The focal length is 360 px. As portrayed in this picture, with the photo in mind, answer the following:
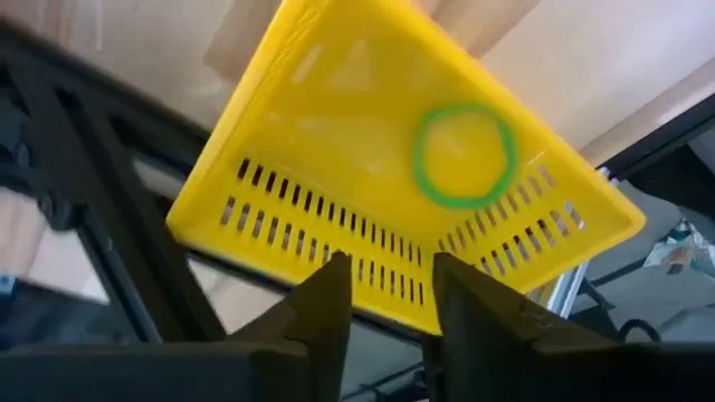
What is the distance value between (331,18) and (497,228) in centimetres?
13.3

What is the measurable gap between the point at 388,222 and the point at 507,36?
0.115m

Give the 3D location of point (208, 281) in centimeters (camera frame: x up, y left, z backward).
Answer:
(-5.5, 10.9, -25.7)

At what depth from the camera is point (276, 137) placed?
0.174 metres

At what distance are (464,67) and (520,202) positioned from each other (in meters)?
0.109

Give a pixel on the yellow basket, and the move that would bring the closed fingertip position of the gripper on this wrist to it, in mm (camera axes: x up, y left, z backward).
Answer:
[336, 158], offset (43, 22, -75)

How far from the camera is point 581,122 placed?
0.587ft

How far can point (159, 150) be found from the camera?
0.159 metres

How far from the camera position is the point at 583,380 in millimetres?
45

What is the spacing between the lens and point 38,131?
0.401ft

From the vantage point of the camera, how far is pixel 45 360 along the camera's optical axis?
0.116 feet

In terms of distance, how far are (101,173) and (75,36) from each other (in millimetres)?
62

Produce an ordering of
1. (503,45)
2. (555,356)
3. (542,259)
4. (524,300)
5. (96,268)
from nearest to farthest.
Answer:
(555,356) → (524,300) → (96,268) → (503,45) → (542,259)

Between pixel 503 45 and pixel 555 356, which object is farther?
pixel 503 45

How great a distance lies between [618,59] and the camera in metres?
0.157

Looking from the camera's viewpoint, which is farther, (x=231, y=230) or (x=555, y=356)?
(x=231, y=230)

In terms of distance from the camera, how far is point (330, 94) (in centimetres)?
16.1

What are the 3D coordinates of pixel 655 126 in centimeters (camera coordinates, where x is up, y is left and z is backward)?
(3.9, -14.9, -18.2)

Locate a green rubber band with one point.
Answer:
[464, 154]
